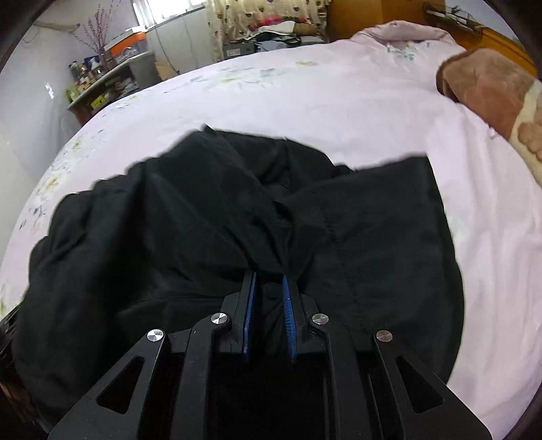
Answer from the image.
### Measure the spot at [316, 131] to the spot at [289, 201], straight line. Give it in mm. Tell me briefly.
That's roughly 151 mm.

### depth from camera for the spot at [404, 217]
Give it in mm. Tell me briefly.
Close to 108 mm.

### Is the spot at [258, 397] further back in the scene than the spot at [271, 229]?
No.

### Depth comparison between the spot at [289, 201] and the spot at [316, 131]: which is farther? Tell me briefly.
That would be the spot at [316, 131].

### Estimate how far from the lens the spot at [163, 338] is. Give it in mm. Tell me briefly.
I'd say 61 mm.

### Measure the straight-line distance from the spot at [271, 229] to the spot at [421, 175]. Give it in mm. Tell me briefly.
107 mm or so.

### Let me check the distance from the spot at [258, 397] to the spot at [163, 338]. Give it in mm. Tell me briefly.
Just about 60 mm.

